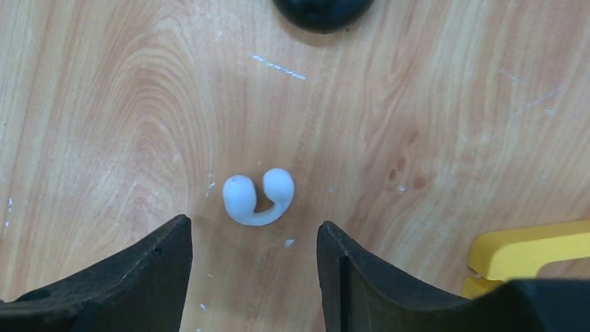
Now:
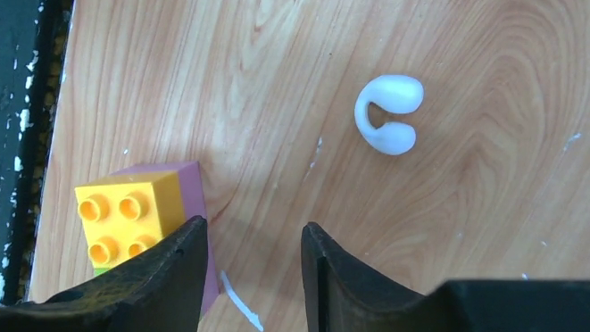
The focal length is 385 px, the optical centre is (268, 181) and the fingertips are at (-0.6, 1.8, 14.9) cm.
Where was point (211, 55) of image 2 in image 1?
out of view
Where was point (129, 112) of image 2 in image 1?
out of view
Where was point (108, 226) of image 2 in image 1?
out of view
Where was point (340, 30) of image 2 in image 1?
[9, 103]
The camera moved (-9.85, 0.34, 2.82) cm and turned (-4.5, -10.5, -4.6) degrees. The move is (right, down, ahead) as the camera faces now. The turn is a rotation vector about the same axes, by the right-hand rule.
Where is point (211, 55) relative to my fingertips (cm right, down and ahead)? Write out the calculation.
In image 1: out of view, so can't triangulate
Estimated depth ≈ 15.2 cm
Right of the camera = (x - centre x) * depth / focal length = (211 - 268) * 15.2 / 385 = -2.3 cm
Down from the camera = (y - centre y) * depth / focal length = (55 - 181) * 15.2 / 385 = -5.0 cm
Offset = (right, down, depth) - fingertips = (-2.3, -5.0, 15.2) - (-0.6, 1.8, 14.9) = (-1.7, -6.8, 0.3) cm
Would the fingertips close on that exact spot? no
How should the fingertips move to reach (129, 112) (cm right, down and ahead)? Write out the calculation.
In image 1: out of view, so can't triangulate
Estimated depth ≈ 16.6 cm
Right of the camera = (x - centre x) * depth / focal length = (129 - 268) * 16.6 / 385 = -6.0 cm
Down from the camera = (y - centre y) * depth / focal length = (112 - 181) * 16.6 / 385 = -3.0 cm
Offset = (right, down, depth) - fingertips = (-6.0, -3.0, 16.6) - (-0.6, 1.8, 14.9) = (-5.4, -4.8, 1.7) cm
Would the fingertips close on that exact spot? no
